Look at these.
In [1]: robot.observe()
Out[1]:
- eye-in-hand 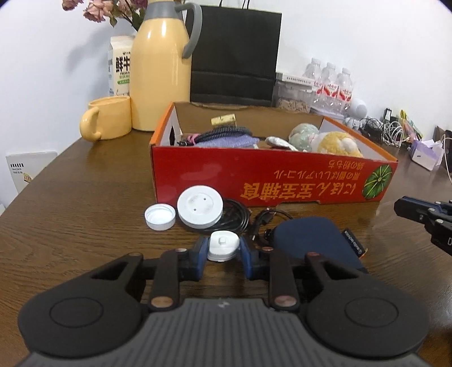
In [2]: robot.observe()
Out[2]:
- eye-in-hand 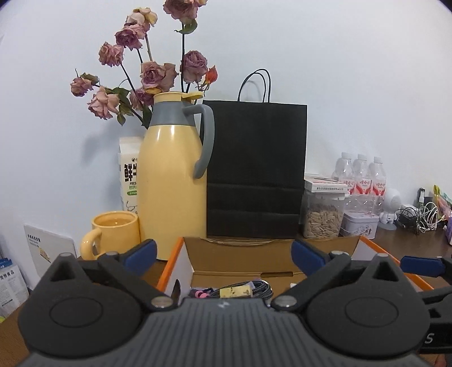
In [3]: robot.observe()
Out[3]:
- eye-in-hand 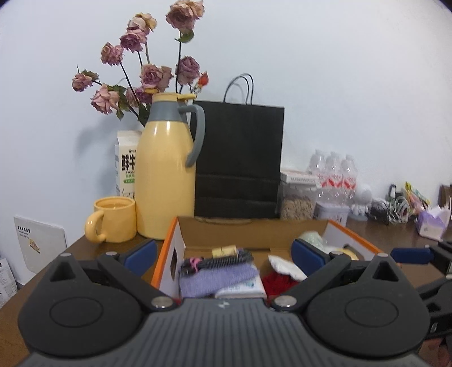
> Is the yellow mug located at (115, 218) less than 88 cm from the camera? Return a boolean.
True
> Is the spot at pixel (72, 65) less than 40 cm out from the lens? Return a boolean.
False
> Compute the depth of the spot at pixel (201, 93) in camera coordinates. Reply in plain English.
The z-distance from the camera to the spot at pixel (201, 93) is 62 cm.
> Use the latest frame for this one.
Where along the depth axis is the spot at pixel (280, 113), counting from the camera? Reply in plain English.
In camera coordinates, the spot at pixel (280, 113) has a depth of 52 cm.
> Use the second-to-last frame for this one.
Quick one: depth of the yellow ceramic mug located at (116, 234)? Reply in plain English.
The distance between the lens and the yellow ceramic mug located at (116, 234) is 34 cm.
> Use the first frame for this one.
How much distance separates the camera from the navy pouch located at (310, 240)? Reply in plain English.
The scene depth at the navy pouch located at (310, 240) is 15 cm.
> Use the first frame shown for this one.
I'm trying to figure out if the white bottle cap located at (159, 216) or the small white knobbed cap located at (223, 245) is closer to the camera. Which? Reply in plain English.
The white bottle cap located at (159, 216) and the small white knobbed cap located at (223, 245) differ in depth, and the closer of them is the small white knobbed cap.
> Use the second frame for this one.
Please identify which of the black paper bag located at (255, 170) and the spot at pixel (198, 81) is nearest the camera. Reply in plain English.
Looking at the black paper bag located at (255, 170) and the spot at pixel (198, 81), the camera sits closer to the spot at pixel (198, 81).
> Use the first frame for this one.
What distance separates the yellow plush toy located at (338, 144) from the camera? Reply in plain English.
The distance between the lens and the yellow plush toy located at (338, 144) is 25 cm.
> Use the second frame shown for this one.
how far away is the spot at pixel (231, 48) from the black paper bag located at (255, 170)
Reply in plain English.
The Euclidean distance from the black paper bag located at (255, 170) to the spot at pixel (231, 48) measures 38 cm.
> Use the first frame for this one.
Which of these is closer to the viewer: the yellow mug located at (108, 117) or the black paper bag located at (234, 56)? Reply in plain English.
The yellow mug located at (108, 117) and the black paper bag located at (234, 56) differ in depth, and the closer of them is the yellow mug.
